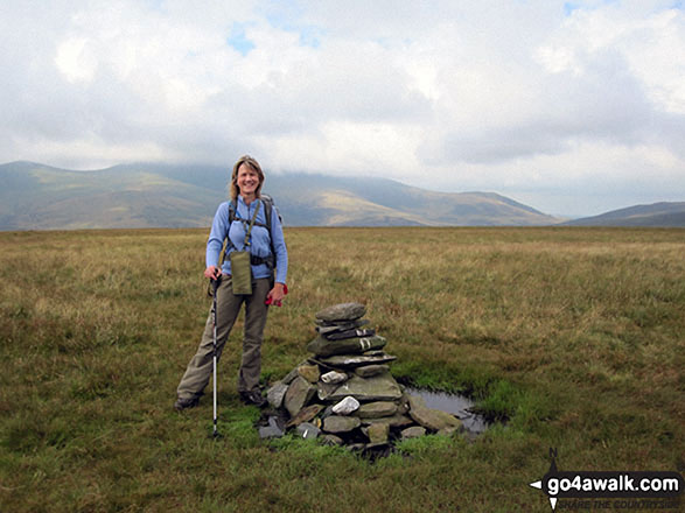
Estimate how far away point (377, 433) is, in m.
5.566
